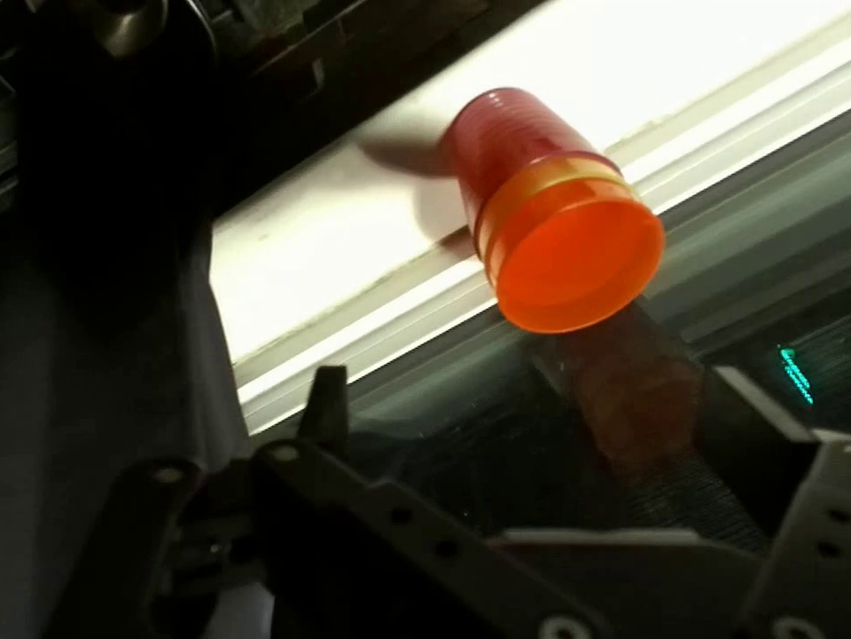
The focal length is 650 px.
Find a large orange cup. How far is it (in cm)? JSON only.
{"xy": [567, 233], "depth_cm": 27.5}
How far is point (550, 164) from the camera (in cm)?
28.1
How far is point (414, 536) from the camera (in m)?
0.09
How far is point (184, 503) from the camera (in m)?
0.10
